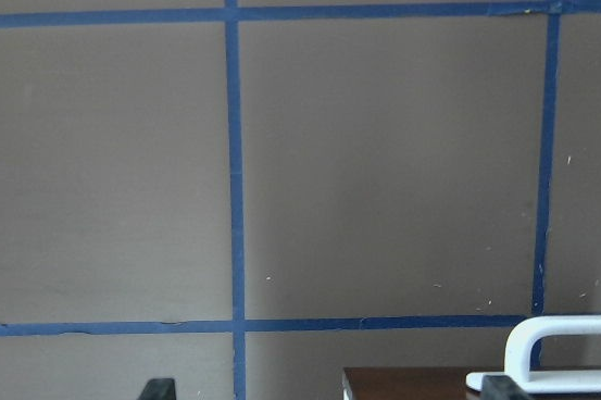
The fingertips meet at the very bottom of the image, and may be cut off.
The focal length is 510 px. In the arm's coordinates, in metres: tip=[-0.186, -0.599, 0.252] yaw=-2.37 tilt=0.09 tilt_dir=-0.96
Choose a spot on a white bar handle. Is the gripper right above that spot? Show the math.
White bar handle: at (584, 380)
Spot straight below the gripper: (309, 272)
Error right in the image ≈ 0.152 m
Error up in the image ≈ -0.047 m
Image right, in the arm's axes = (cos(yaw), sin(yaw)) = (cos(-2.37), sin(-2.37)) = (-0.717, -0.697)
Image up, in the arm's axes = (-sin(yaw), cos(yaw)) = (0.697, -0.717)
Move = error right * image right + error up * image up = 0.152 * (-0.717, -0.697) + (-0.047) * (0.697, -0.717) = (-0.142, -0.072) m
New position = tip + move = (-0.186, -0.599) + (-0.142, -0.072) = (-0.328, -0.671) m
Distance to move = sqrt((-0.142)^2 + (-0.072)^2) = 0.159 m
Lined up (within 0.02 m)? 0.159 >= 0.02, so no
